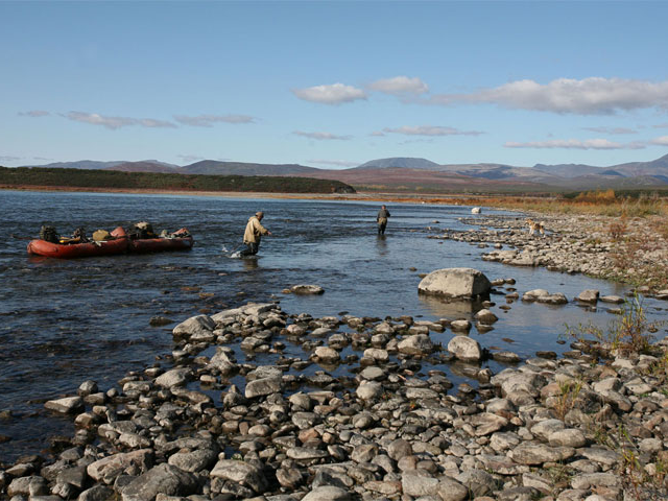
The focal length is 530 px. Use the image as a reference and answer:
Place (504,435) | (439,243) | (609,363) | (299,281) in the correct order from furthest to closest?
1. (439,243)
2. (299,281)
3. (609,363)
4. (504,435)

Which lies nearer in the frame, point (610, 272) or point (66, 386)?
point (66, 386)

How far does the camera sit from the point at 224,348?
9.65 m

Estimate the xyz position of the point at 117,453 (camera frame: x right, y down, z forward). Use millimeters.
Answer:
(-2409, 2258, 5797)

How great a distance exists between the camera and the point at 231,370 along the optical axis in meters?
8.54

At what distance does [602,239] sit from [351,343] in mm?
23189

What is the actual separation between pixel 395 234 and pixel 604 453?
107 ft

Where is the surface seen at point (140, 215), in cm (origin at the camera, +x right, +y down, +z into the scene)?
(-1877, -338, 5063)

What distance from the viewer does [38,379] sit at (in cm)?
810

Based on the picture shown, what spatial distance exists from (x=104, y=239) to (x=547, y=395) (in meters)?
19.5

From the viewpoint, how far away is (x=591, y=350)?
10.1m

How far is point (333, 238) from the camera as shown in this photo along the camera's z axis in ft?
111

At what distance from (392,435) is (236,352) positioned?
13.6 feet

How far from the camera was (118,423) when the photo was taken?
6402 mm

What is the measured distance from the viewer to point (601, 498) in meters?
4.72

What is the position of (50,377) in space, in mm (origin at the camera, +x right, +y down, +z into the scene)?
(-4488, 2009, 8201)

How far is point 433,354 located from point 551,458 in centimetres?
411

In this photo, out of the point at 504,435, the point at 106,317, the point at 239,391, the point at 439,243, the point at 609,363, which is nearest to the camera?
the point at 504,435

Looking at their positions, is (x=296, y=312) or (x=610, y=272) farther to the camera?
(x=610, y=272)

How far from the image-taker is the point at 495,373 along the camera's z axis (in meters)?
8.95

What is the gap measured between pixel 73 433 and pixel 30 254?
17774 millimetres

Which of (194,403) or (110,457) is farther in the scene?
(194,403)

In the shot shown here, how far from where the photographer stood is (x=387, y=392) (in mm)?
7818
